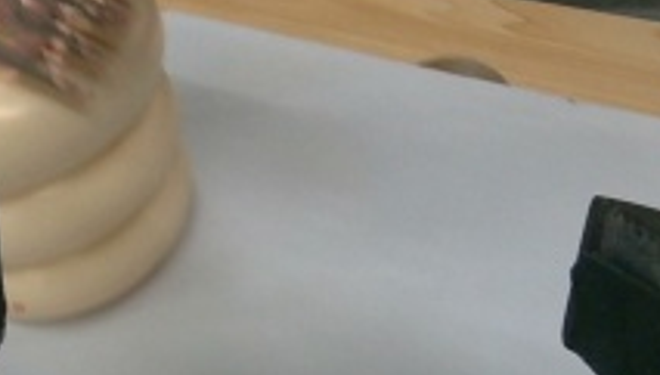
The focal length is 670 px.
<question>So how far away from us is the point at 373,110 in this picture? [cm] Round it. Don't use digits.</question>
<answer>twenty-nine centimetres</answer>
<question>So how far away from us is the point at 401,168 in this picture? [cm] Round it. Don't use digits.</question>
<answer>twenty-seven centimetres</answer>
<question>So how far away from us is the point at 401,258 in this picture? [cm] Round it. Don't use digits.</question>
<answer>twenty-four centimetres</answer>
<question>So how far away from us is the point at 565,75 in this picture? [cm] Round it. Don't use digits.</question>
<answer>thirty-four centimetres</answer>
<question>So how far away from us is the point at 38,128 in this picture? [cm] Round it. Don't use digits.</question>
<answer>sixteen centimetres</answer>
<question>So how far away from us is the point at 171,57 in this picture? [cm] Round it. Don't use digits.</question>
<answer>thirty-two centimetres</answer>
